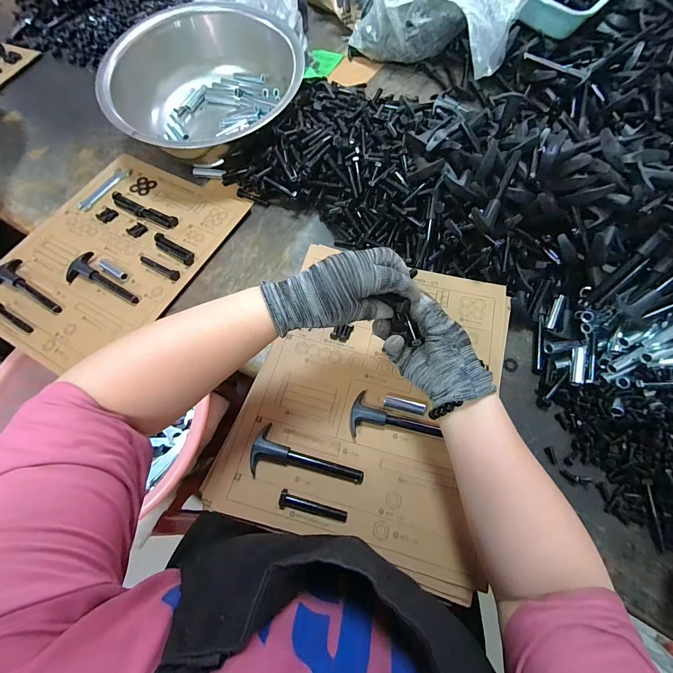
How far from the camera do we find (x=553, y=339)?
0.47 meters

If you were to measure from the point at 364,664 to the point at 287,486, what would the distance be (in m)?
0.18

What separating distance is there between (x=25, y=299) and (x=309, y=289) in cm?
50.8

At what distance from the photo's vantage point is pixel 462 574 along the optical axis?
1.083 ft

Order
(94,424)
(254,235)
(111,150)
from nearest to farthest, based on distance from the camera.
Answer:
1. (94,424)
2. (254,235)
3. (111,150)

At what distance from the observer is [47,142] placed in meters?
0.67

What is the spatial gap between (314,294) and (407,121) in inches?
18.13

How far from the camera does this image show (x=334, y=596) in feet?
0.79

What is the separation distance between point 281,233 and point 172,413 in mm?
372

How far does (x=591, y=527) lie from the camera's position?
379mm

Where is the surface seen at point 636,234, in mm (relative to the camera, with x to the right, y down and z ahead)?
(393, -133, 423)

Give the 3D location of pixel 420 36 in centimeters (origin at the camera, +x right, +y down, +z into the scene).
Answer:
(18.0, -64.6, 69.6)

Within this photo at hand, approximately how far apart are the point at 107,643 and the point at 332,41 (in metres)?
1.11

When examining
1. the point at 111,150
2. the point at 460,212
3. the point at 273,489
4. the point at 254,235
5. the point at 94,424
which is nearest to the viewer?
the point at 94,424

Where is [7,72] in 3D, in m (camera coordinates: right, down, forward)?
(-0.797, -0.640, 0.784)

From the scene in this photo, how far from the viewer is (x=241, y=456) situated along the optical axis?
14.96 inches

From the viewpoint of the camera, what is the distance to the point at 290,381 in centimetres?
42.0

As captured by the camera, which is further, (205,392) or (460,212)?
(460,212)

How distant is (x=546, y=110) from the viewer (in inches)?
25.48

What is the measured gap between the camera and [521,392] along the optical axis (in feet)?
1.46

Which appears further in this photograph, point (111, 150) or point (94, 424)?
point (111, 150)

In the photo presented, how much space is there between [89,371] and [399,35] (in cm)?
87.4

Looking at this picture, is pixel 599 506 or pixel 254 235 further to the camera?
pixel 254 235
